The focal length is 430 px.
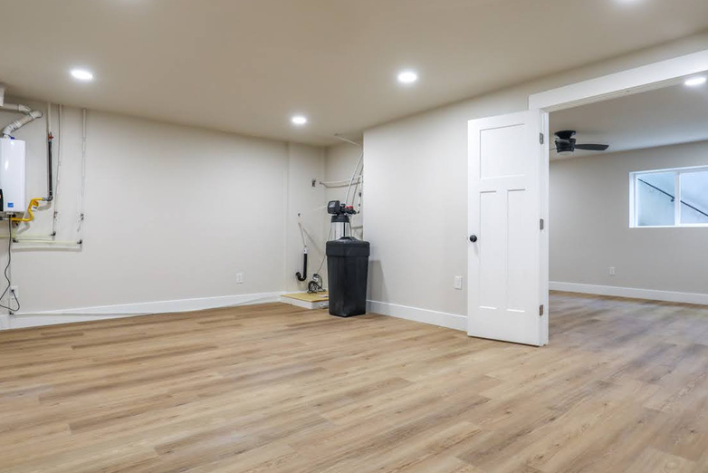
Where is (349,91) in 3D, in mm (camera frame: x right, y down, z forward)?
(-46, -1422, 4165)

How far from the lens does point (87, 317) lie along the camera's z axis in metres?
4.81

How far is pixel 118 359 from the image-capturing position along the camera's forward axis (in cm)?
336

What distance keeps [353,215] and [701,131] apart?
190 inches

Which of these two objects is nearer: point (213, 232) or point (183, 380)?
point (183, 380)

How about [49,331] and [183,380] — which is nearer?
[183,380]

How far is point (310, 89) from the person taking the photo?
413 centimetres

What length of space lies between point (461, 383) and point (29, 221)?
4.56m

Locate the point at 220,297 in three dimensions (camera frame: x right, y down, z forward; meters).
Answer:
(-1.78, 0.81, 5.77)

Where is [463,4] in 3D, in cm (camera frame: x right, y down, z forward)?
(67, -142, 256)

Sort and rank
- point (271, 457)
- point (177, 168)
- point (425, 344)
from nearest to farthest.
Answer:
point (271, 457)
point (425, 344)
point (177, 168)

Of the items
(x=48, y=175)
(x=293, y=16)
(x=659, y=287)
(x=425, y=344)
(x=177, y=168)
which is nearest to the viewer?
(x=293, y=16)

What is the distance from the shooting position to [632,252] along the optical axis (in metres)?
6.87

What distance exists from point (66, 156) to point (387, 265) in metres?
3.81

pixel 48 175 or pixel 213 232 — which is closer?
pixel 48 175

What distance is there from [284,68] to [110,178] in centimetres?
273

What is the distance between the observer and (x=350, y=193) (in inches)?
249

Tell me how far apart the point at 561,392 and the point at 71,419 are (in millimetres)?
2733

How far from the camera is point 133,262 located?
512 centimetres

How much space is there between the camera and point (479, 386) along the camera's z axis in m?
2.69

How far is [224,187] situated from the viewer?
587 cm

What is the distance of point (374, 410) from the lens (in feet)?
7.65

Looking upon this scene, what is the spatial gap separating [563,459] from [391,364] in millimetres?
1486
